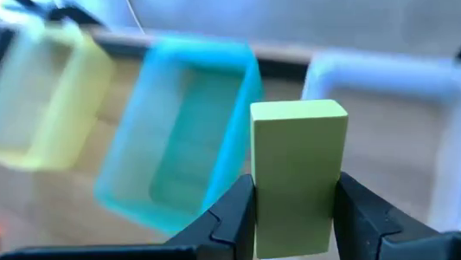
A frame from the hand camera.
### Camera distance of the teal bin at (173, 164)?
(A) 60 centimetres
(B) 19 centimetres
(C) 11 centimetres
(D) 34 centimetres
(D)

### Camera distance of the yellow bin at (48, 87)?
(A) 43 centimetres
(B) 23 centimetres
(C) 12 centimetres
(A)

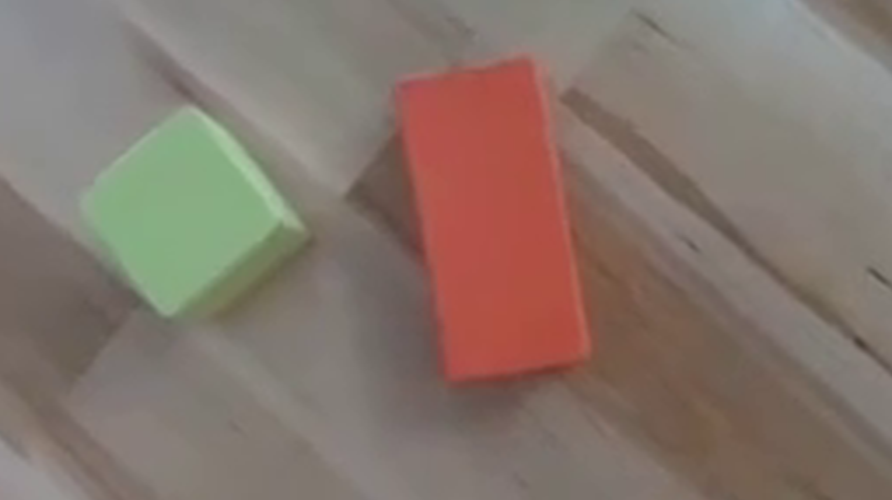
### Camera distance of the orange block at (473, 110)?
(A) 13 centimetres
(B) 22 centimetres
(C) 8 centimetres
(B)

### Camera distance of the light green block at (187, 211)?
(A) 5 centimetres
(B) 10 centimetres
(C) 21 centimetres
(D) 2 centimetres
(C)

